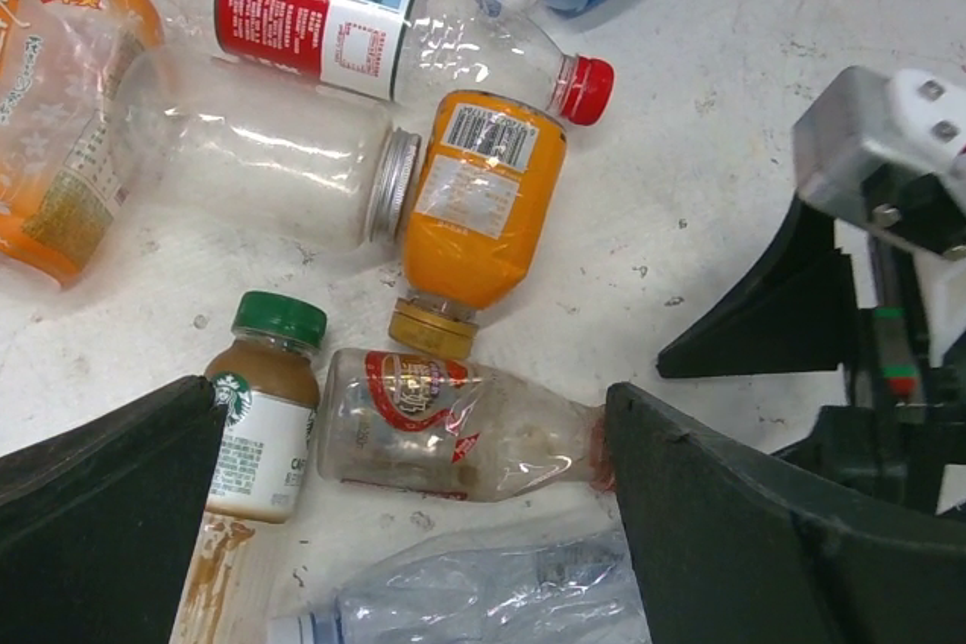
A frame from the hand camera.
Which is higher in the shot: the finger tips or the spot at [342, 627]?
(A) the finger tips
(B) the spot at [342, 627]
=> A
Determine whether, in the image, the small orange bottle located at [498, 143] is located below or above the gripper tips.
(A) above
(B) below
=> A
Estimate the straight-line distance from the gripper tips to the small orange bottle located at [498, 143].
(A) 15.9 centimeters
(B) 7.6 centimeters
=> A
